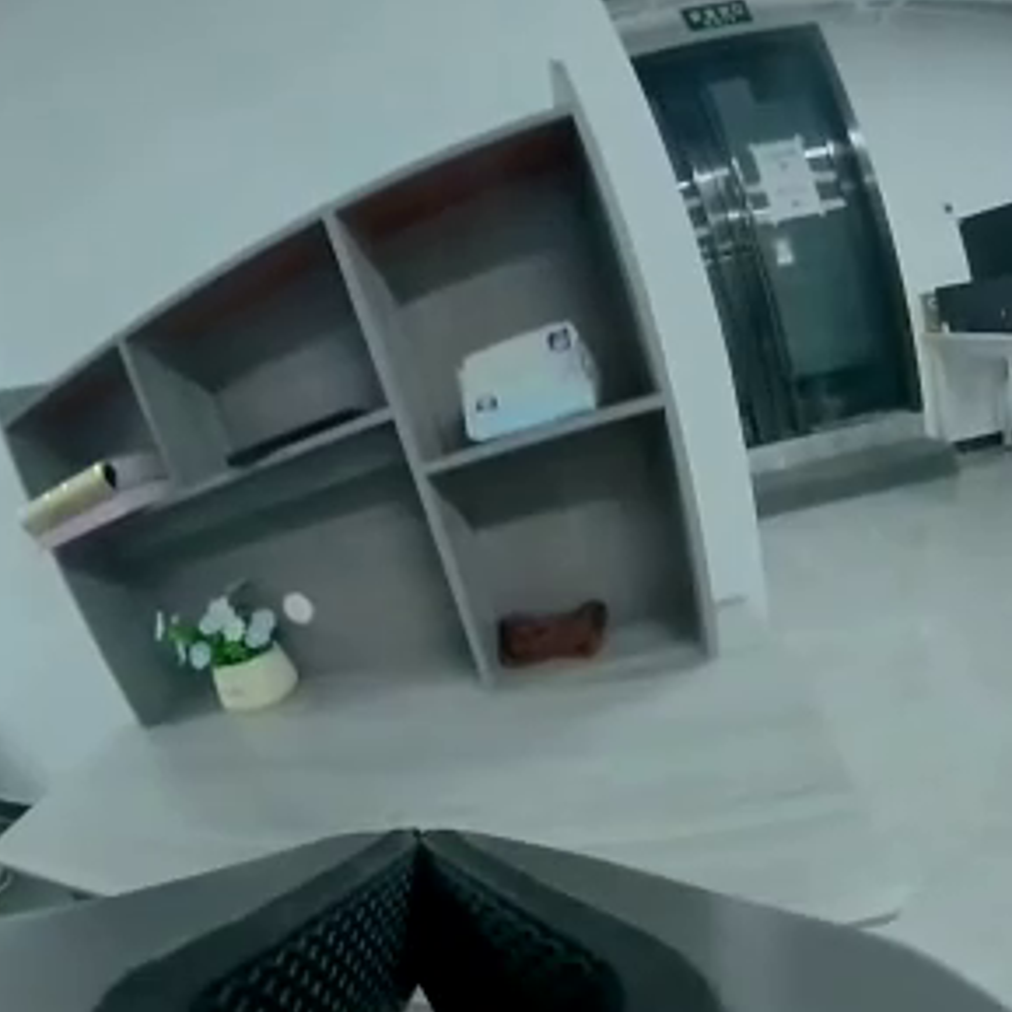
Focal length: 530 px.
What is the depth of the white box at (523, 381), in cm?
51.5
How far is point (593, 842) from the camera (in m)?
0.342
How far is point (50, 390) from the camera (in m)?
0.605
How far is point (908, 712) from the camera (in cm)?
106.6
